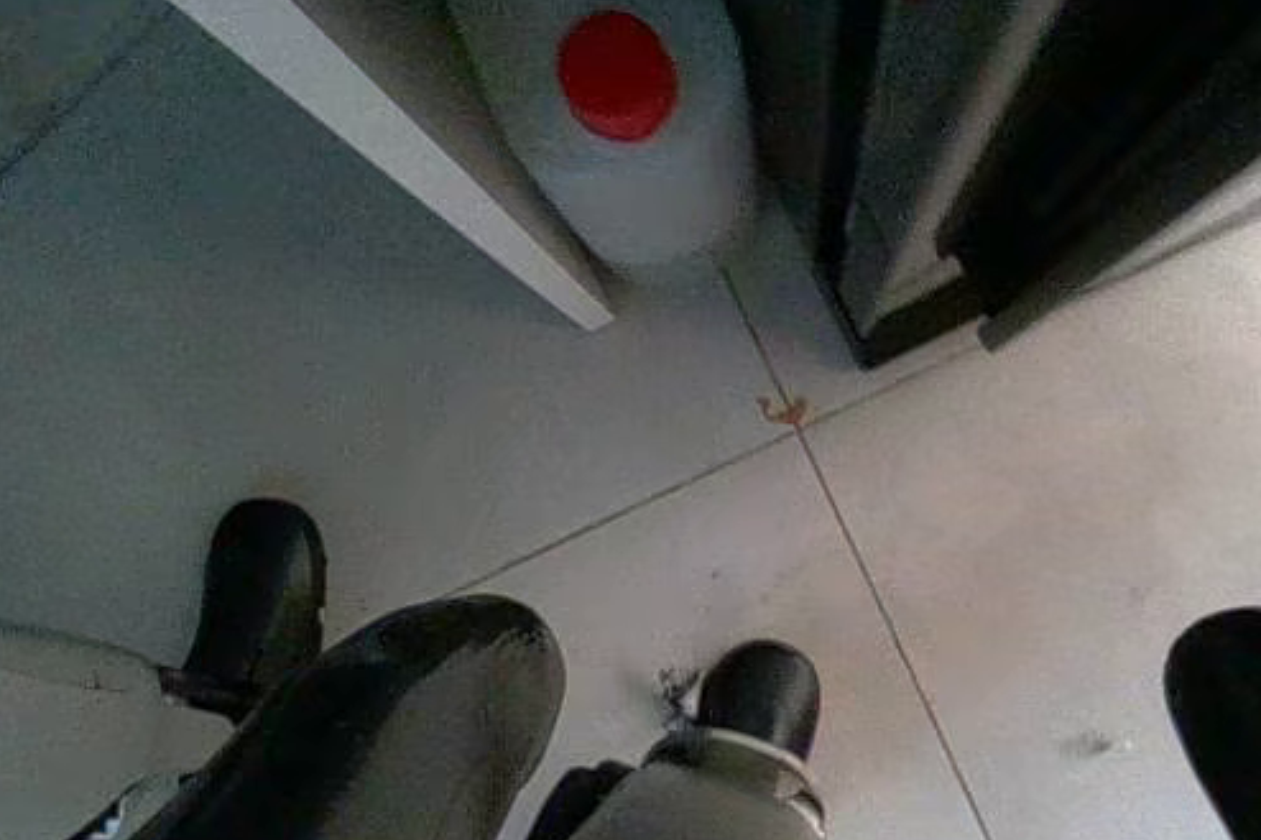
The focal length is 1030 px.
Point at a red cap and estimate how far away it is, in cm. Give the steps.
Location: (616, 72)
Endpoints: (571, 30), (662, 120)
Size in the image = sqrt((662 - 571)^2 + (120 - 30)^2) = 128 px
Physical size: about 4.7 cm
Depth = focal length * physical size / size in the image = 1030 * 4.7 / 128 = 37.8 cm
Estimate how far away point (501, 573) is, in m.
0.618
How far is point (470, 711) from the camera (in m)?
0.086
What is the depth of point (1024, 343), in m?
0.600
